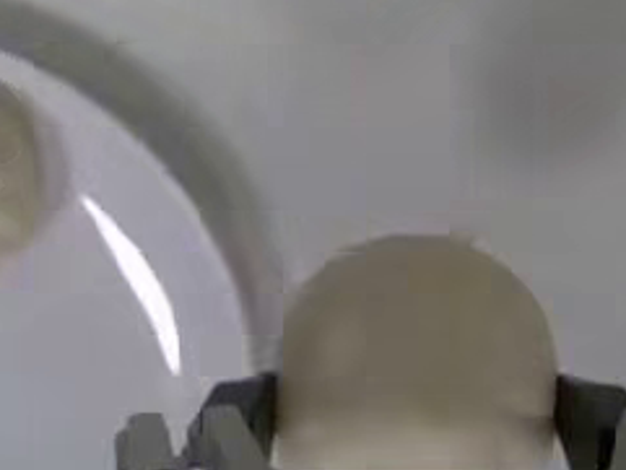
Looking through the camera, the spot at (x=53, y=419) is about 40.4 centimeters away.
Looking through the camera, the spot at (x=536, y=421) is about 21.1 centimeters away.
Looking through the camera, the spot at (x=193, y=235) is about 39.5 centimeters away.
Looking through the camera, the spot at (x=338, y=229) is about 43.0 centimeters away.
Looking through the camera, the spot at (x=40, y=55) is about 38.8 centimeters away.
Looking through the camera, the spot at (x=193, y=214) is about 39.7 centimeters away.
